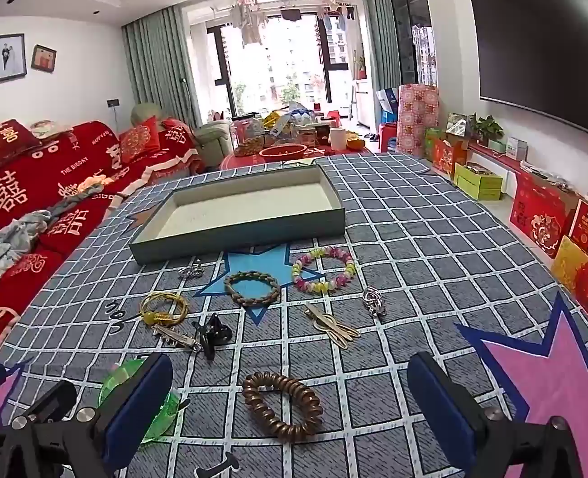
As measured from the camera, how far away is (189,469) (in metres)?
0.12

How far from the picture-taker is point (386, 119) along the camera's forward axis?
9.912ft

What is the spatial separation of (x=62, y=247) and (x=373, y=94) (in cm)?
357.9

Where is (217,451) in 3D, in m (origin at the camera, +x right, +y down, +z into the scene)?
(-0.049, 0.134, 0.136)

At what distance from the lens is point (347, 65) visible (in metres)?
4.23

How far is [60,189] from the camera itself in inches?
51.60

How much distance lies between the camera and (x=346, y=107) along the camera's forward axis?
4601 millimetres

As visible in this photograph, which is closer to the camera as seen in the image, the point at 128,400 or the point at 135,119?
the point at 128,400

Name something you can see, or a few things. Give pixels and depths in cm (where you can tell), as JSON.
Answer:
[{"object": "braided bracelet", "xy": [250, 288]}, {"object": "pastel bead bracelet", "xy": [322, 270]}, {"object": "green bangle", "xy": [160, 415]}, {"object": "TV", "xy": [567, 66]}, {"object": "empty shallow box", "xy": [246, 211], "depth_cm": 43.9}, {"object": "brown spiral hair tie", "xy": [282, 406]}]

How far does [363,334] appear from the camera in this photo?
0.692ft

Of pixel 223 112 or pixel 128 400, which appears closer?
pixel 128 400

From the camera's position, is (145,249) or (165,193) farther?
(165,193)

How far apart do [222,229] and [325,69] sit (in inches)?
197.09

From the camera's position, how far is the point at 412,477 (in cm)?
10.6

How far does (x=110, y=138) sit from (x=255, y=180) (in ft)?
7.60

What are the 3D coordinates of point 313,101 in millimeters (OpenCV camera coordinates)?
(357, -2464, 4543)

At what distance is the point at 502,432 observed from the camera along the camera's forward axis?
4.3cm

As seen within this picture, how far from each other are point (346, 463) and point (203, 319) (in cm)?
18.0
